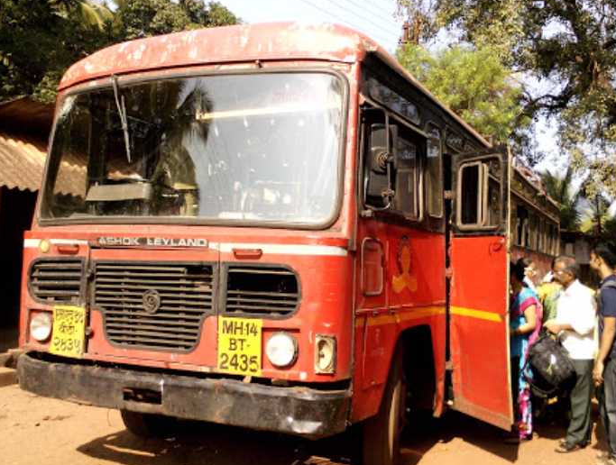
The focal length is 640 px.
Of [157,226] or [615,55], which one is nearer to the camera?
[157,226]

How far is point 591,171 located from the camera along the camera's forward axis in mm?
15773

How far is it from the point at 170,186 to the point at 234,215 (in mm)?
530

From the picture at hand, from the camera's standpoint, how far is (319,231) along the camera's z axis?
12.1 feet

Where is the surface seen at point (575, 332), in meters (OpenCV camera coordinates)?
(2.40, 0.90, 5.69)

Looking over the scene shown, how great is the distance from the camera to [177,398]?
3.72 meters

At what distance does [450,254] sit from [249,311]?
2562 mm

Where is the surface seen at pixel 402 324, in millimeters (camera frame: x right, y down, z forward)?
(671, 654, 4520)

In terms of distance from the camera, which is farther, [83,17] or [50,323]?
[83,17]

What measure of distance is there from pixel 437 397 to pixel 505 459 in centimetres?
81

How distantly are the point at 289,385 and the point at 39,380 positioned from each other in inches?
68.0

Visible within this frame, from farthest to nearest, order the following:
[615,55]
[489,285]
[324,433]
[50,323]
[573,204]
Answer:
[573,204], [615,55], [489,285], [50,323], [324,433]

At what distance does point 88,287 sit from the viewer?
4.12 metres

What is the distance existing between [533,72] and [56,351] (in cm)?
1713

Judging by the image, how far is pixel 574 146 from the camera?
16.0 metres

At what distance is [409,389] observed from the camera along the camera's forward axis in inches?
215

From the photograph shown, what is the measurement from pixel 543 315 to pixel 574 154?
10.3m

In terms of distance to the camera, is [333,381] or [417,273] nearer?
[333,381]

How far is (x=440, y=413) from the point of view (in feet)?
17.5

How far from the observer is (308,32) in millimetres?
3974

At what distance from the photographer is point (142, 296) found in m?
3.94

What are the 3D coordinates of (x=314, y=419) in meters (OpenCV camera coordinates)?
(0.03, 1.01, 3.47)

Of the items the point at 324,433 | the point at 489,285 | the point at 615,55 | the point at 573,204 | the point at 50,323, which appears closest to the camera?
the point at 324,433
